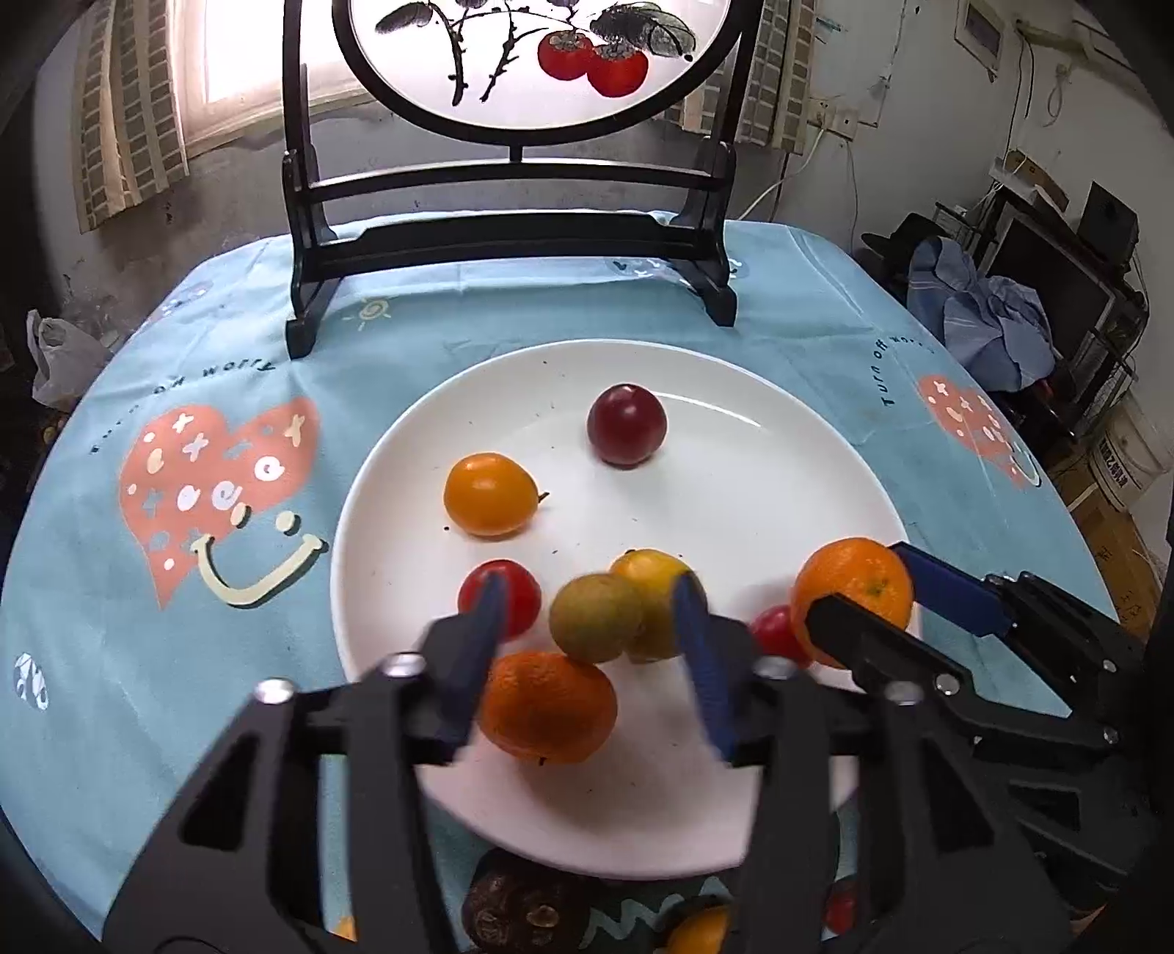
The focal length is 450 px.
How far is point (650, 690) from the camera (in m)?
0.156
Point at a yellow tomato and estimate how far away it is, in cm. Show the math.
Pixel: (491, 498)
Edge pixels: (456, 463), (520, 527)
Span in the image = √((520 - 456)² + (527 - 463)²) = 91 px
Actual span ≈ 3.7 cm
Distance from the camera = focal length · actual span / span in the image = 450 · 3.7 / 91 = 18.3 cm
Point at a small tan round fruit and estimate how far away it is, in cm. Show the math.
Pixel: (596, 614)
Edge pixels: (549, 618), (643, 618)
Span in the image = 643 - 549 = 94 px
Actual span ≈ 2.7 cm
Distance from the camera = focal length · actual span / span in the image = 450 · 2.7 / 94 = 12.9 cm
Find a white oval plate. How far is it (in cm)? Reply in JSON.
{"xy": [752, 481], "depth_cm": 23.1}
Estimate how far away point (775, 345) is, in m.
0.333
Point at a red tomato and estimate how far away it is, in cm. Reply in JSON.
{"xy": [523, 597], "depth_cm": 15.5}
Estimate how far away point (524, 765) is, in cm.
12.9
